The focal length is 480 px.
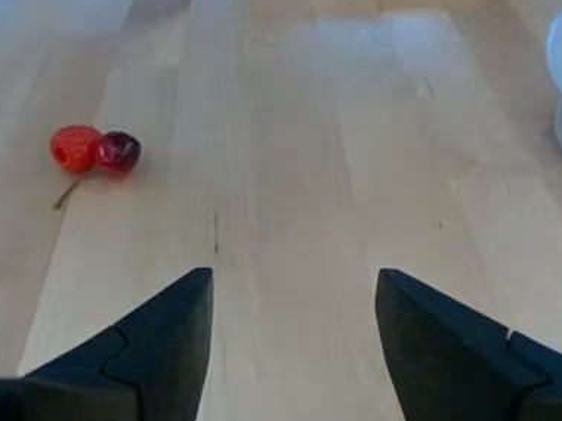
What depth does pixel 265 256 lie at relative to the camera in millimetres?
209

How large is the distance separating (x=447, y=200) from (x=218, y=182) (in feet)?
0.36

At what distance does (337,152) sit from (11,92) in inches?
8.11

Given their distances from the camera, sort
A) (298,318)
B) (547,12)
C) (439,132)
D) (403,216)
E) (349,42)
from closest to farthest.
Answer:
(298,318) → (403,216) → (439,132) → (349,42) → (547,12)

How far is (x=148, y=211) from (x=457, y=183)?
15.0cm

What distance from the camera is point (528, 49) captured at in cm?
31.5

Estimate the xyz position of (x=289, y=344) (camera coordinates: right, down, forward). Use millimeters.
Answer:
(3, 51, 183)

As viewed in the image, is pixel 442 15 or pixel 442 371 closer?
pixel 442 371

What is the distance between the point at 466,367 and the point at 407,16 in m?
0.32

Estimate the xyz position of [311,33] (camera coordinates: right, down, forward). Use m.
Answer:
(0.020, -0.122, 0.330)

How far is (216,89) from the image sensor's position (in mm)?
289

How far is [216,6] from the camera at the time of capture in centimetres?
35.5

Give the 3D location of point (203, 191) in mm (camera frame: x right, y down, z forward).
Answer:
(-38, -9, 234)

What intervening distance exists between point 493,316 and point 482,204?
0.195 feet

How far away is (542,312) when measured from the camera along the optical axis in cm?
19.2

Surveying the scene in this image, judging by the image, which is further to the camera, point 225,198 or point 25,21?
point 25,21

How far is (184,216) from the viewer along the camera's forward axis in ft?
0.73

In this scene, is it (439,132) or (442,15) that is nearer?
(439,132)

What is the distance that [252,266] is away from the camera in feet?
0.67

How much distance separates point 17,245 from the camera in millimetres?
212

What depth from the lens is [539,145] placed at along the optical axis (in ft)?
0.84

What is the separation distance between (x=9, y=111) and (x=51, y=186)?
77 millimetres

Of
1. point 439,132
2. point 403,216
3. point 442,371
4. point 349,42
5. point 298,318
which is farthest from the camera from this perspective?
point 349,42
